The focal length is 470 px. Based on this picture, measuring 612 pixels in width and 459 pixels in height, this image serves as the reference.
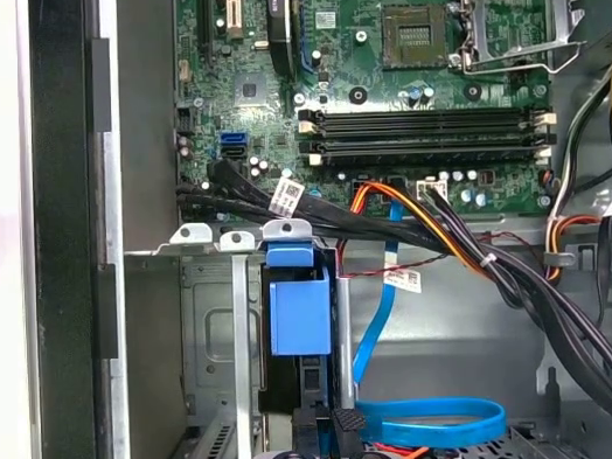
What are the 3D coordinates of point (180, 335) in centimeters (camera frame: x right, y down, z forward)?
(-8.5, 7.2, 30.7)

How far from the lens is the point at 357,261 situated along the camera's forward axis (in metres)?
0.322

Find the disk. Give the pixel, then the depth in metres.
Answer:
(300, 317), 0.163 metres

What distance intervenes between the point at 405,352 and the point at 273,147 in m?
0.166

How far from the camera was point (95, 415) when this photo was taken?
14.6 cm

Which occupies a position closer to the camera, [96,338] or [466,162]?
[96,338]

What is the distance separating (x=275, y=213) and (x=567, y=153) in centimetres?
19.8

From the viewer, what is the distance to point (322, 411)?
162 millimetres

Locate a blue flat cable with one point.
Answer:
(428, 415)

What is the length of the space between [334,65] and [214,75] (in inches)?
3.14

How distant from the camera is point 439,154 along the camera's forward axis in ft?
0.930

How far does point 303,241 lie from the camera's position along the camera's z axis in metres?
0.165

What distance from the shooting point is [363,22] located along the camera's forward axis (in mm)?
313

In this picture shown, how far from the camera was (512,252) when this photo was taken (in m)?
0.314

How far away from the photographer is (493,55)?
30.8 centimetres

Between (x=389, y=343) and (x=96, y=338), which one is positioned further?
(x=389, y=343)

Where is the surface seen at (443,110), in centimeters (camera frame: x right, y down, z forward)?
(8.8, -7.6, 30.4)

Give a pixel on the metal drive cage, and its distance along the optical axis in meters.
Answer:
(204, 317), 0.315 meters

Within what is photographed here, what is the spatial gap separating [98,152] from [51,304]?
52 millimetres

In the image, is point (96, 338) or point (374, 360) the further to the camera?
point (374, 360)
